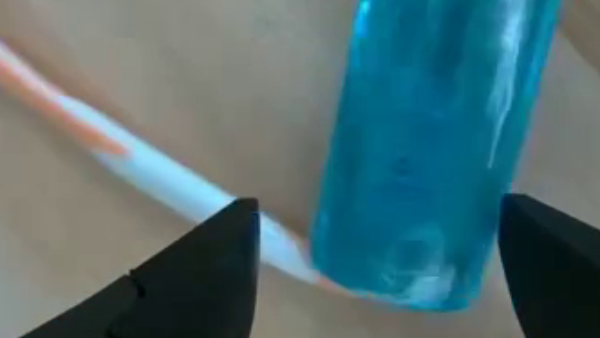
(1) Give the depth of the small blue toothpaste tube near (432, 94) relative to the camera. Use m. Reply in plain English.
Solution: The depth of the small blue toothpaste tube near (432, 94) is 0.100 metres.
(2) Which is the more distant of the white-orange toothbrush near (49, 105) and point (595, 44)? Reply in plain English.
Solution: In terms of distance to the camera, between the white-orange toothbrush near (49, 105) and point (595, 44) the larger belongs to the white-orange toothbrush near (49, 105).
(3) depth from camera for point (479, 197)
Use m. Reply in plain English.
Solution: Point (479, 197) lies at roughly 0.104 metres from the camera.
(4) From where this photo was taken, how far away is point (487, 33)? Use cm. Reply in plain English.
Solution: From the viewpoint of this photo, point (487, 33) is 9.5 centimetres away.
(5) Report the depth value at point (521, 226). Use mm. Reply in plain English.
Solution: The camera is separated from point (521, 226) by 103 millimetres.
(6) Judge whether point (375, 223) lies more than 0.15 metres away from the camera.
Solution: no
